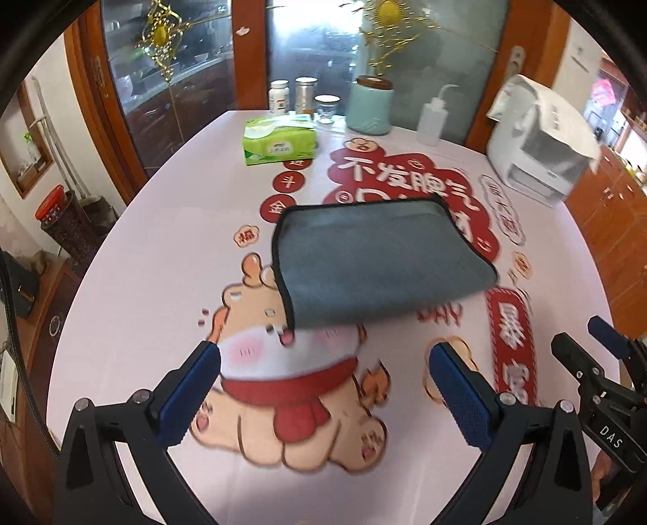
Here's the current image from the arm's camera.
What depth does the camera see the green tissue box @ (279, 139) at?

About 0.392 m

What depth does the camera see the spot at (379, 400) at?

About 0.234 m

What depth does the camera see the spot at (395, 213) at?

About 0.364 m

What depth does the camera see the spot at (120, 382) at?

About 0.212 m

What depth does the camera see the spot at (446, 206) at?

About 0.382 m

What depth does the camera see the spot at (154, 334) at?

About 0.251 m

